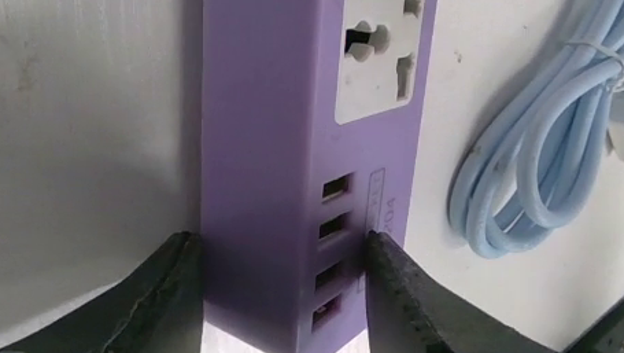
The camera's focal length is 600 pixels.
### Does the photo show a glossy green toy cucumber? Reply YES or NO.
NO

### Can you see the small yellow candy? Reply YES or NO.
NO

